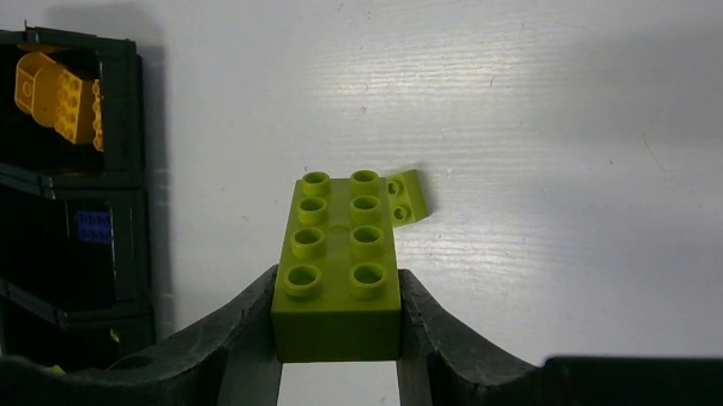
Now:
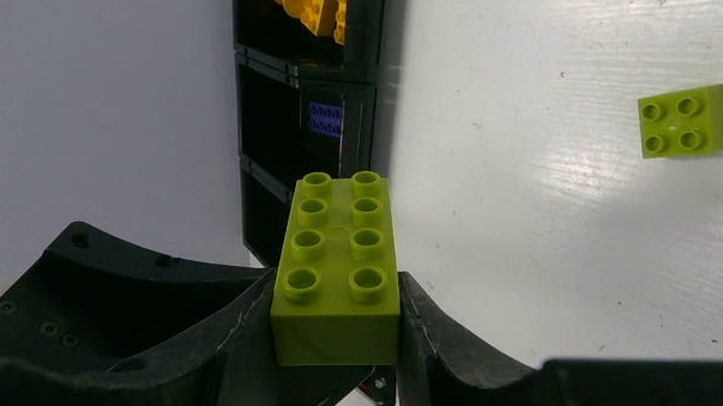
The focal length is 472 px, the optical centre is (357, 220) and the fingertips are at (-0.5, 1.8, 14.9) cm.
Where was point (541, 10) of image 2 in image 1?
[280, 117]
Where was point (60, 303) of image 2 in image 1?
out of view
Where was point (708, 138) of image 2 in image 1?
[410, 211]
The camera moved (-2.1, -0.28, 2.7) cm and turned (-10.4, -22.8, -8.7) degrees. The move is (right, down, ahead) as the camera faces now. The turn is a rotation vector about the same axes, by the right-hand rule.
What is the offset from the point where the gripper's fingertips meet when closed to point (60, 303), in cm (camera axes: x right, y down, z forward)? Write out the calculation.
In image 1: out of view, so can't triangulate
Depth by eye ~ 17.2 cm
Right of the camera ~ -11.0 cm
Down from the camera ~ 3.1 cm
From the fingertips = (right, down, depth) - fingertips = (-11.0, 3.1, 17.2) - (-0.5, 1.8, 14.9) = (-10.5, 1.3, 2.3) cm
Between the fingers? no
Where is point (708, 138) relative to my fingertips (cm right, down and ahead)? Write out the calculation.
In image 1: (410, 211)
Lens distortion: small
Without the rotation = (410, 211) rotated by (10.4, 22.8, 8.7) degrees = (632, 141)
Shift in x = 632 - 708 = -76 px
Pixels from centre = 632 - 357 = 275 px
Depth = (focal length * move right - pixels from centre * move ahead) / shift = (472 * (-2.1) - 275 * 2.7) / (-76) = (-991.2 - 742.5) / (-76) = -1733.7 / (-76) = 22.8 cm
Right of the camera ~ 17.2 cm
Down from the camera ~ -4.0 cm
From the fingertips = (right, down, depth) - fingertips = (17.2, -4.0, 22.8) - (-0.5, 1.8, 14.9) = (17.7, -5.8, 7.9) cm
Between the fingers? no
